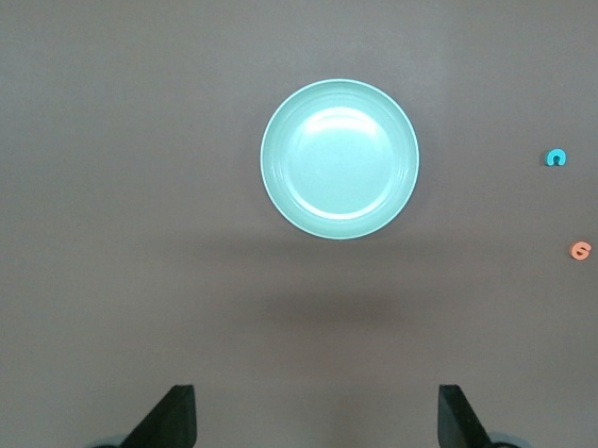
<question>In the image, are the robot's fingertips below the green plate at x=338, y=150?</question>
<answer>Yes.</answer>
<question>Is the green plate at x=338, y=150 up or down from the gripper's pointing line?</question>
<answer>To aim directly at the green plate at x=338, y=150, the end effector must shift, in its own frame, up.</answer>
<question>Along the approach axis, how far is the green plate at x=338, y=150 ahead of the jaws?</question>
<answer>Projected onto the approach axis, the distance from the fingertips to the green plate at x=338, y=150 comes to 0.381 m.</answer>
